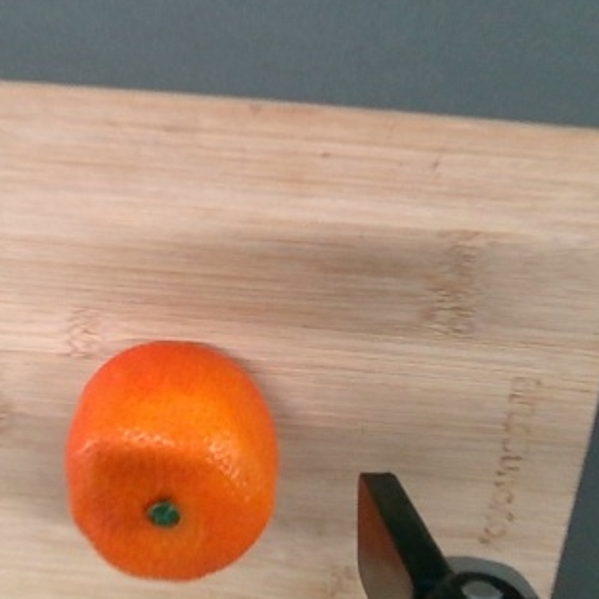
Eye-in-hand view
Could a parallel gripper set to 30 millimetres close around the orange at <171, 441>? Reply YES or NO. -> NO
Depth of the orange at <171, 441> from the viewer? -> 8.3 inches
